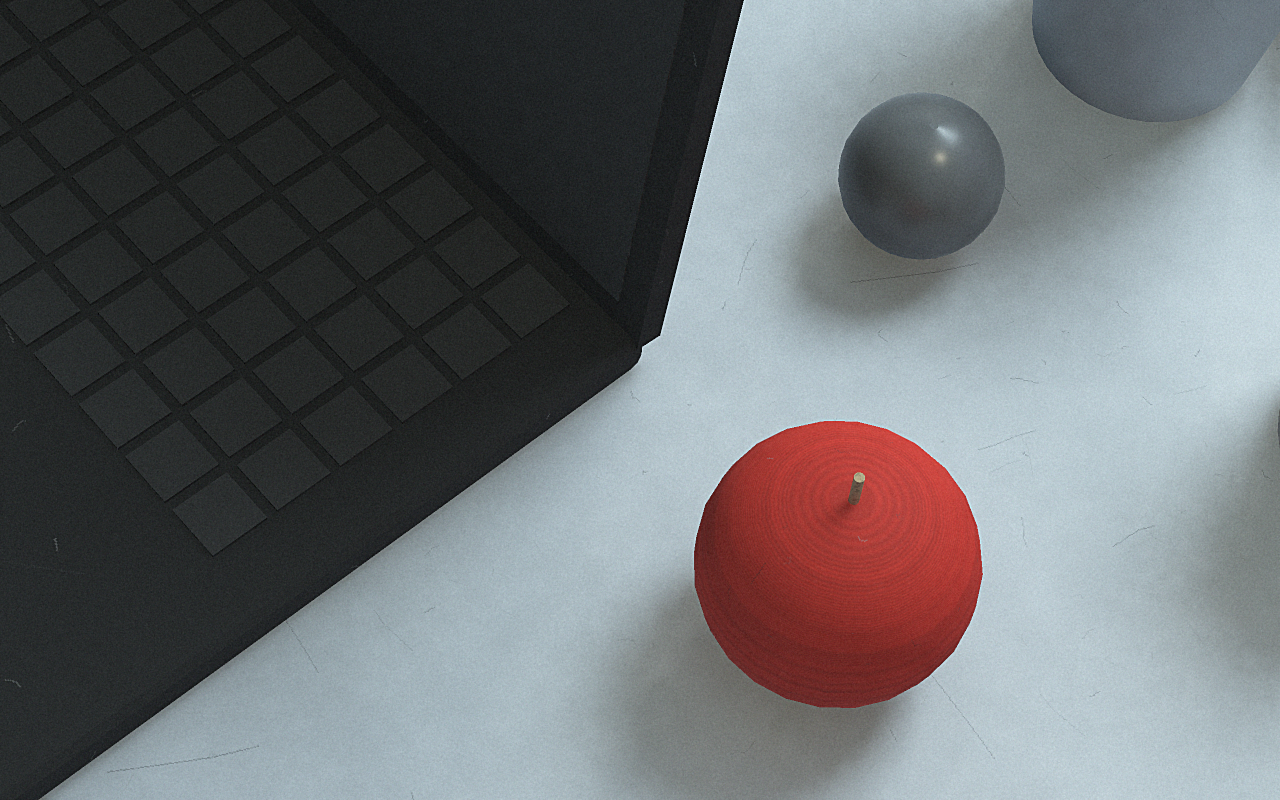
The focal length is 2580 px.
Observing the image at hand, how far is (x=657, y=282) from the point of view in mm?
626

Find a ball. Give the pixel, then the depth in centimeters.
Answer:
(921, 175), 64.3 centimeters

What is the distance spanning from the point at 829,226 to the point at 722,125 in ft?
0.14

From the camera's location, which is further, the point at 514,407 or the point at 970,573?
the point at 514,407

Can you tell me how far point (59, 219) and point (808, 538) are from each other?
0.22 metres

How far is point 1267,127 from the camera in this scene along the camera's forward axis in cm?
70.6

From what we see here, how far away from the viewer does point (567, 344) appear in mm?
644

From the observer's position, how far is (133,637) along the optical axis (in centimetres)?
59.6

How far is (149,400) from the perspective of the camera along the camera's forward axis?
24.72 inches

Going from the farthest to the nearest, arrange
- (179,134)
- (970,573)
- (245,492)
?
(179,134) → (245,492) → (970,573)

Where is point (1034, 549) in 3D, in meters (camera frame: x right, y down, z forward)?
(0.097, 0.037, 0.634)

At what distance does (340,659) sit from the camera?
609 mm

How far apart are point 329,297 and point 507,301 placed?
4.5 centimetres

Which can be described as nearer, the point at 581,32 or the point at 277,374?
the point at 581,32

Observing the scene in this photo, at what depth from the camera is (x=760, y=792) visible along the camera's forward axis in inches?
23.53

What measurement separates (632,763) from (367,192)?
167mm

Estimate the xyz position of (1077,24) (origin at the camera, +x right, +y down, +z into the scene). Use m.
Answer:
(0.116, -0.099, 0.681)

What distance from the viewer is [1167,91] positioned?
2.261 ft
